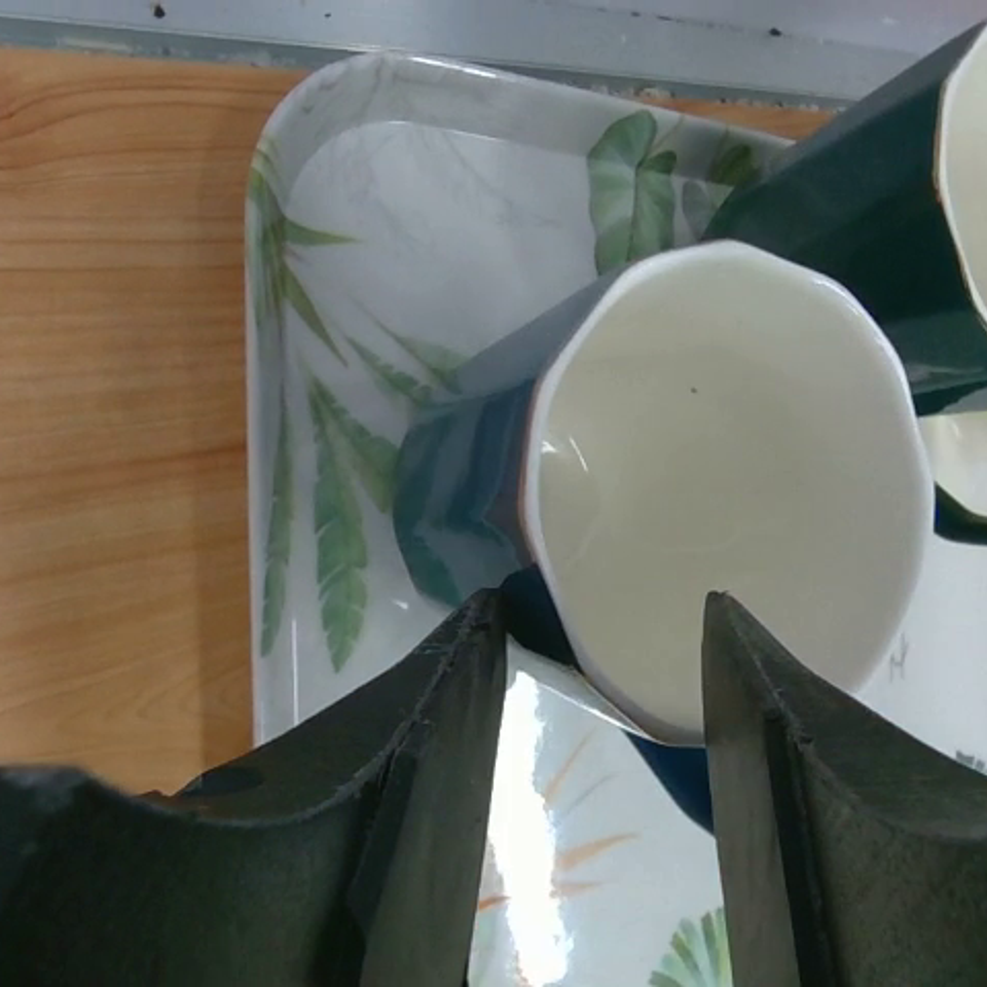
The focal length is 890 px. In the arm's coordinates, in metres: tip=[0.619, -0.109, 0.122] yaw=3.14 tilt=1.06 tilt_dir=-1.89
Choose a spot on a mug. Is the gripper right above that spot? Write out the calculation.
Mug: at (669, 453)
Going straight down, the gripper lands at: (417, 594)
Gap right in the image ≈ 0.025 m
Gap up in the image ≈ 0.030 m
Image right, in the arm's axes = (cos(yaw), sin(yaw)) = (cos(3.14), sin(3.14)) = (-1.000, 0.002)
Image up, in the arm's axes = (-sin(yaw), cos(yaw)) = (-0.002, -1.000)
Move = gap right × image right + gap up × image up = 0.025 × (-1.000, 0.002) + 0.030 × (-0.002, -1.000) = (-0.025, -0.030) m
New position = tip + move = (0.619, -0.109) + (-0.025, -0.030) = (0.594, -0.139) m
Length of the move = √((-0.025)² + (-0.030)²) = 0.039 m
Lined up (within 0.02 m)? 0.039 ≥ 0.02, so no
